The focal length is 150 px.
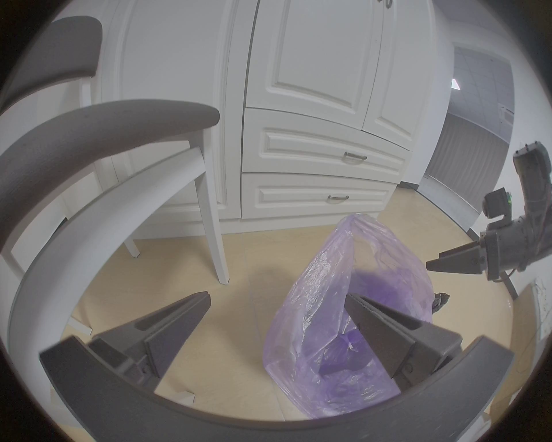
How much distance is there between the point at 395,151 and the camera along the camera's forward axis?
50.6 centimetres

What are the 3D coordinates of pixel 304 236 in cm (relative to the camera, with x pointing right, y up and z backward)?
(12.4, -6.5, -64.0)

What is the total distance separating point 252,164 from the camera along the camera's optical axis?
1.392ft

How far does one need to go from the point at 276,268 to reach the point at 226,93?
1.764 ft

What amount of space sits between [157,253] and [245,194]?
0.400m

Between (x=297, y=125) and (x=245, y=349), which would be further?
(x=297, y=125)

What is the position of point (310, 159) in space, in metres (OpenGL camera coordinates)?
(0.115, 0.203, -0.460)

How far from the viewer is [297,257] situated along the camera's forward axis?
1.796 feet

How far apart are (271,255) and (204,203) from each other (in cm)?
35.2

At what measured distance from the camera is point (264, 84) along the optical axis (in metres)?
0.290

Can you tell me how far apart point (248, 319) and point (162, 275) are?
0.318 metres

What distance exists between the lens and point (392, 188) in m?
0.664

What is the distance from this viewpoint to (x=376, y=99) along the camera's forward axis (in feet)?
1.177

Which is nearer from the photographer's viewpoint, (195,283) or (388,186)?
(195,283)

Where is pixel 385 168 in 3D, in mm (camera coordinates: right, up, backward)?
(499, 241, -556)

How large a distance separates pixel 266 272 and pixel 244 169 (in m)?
0.338

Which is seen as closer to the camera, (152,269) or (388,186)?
(152,269)

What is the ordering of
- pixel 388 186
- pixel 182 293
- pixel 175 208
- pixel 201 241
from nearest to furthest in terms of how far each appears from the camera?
pixel 182 293
pixel 175 208
pixel 201 241
pixel 388 186

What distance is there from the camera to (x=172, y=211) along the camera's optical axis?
17.60 inches

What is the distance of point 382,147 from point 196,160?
652 millimetres

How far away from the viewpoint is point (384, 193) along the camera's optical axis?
669 millimetres

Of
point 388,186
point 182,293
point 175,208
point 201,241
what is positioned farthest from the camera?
point 388,186

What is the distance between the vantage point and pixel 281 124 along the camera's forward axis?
0.367 meters
